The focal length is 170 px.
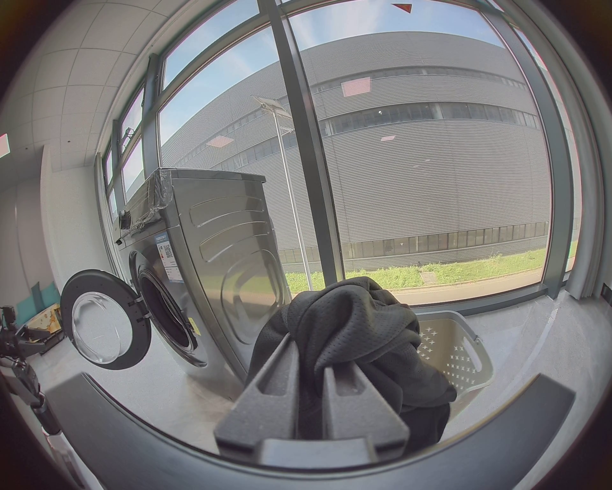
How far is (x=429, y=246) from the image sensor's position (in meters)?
0.69

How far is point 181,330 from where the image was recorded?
52.6cm

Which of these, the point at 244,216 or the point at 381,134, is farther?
the point at 381,134

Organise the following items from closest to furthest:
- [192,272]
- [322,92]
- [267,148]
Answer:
[192,272], [322,92], [267,148]

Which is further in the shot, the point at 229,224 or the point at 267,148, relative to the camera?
the point at 267,148

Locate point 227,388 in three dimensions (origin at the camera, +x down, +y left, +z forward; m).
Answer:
(0.493, 0.269, 0.419)

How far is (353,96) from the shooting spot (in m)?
0.56

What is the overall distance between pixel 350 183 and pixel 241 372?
32.14 inches

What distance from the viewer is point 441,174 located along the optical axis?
0.57 meters

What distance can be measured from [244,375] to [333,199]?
30.08 inches

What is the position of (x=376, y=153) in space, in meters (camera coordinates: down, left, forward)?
(-0.395, -0.306, 0.636)

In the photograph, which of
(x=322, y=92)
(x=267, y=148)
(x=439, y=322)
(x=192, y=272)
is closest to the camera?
(x=192, y=272)

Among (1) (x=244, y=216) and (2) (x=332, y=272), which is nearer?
(1) (x=244, y=216)

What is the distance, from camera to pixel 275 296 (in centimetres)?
58.5

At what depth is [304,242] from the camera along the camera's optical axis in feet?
2.93

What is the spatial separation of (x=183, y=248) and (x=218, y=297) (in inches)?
5.49

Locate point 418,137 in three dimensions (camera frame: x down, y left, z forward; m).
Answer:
(-0.463, -0.486, 0.551)

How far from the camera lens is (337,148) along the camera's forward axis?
681 mm

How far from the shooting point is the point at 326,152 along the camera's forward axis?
703mm

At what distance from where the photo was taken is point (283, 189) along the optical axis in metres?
0.83

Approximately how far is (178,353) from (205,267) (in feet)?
1.75

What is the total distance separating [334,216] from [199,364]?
0.81 meters

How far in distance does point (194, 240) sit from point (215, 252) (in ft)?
0.20
